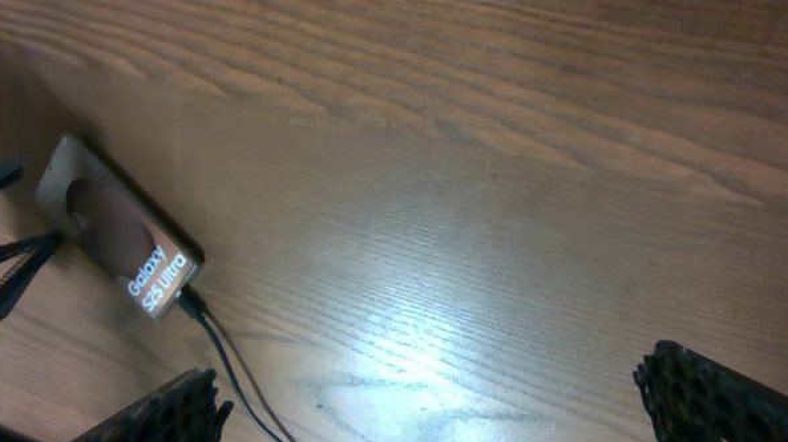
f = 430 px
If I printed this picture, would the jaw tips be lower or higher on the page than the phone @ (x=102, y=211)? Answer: lower
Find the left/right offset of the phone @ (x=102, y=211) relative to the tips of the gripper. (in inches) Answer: 11 inches to the left
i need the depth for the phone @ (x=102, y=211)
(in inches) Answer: 14 inches
